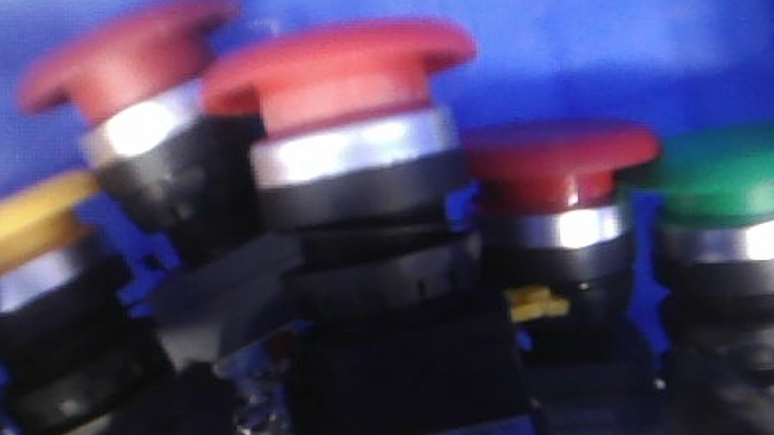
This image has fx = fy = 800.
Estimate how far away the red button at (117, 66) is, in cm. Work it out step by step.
True span ≈ 3.6 cm
Edges: (25, 111), (239, 8)
Span in pixels = sqrt((239 - 25)^2 + (111 - 8)^2) = 237 px
Depth = focal length * true span / span in pixels = 800 * 3.6 / 237 = 12.2 cm
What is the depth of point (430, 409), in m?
0.102
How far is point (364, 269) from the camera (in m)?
0.103
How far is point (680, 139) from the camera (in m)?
0.144
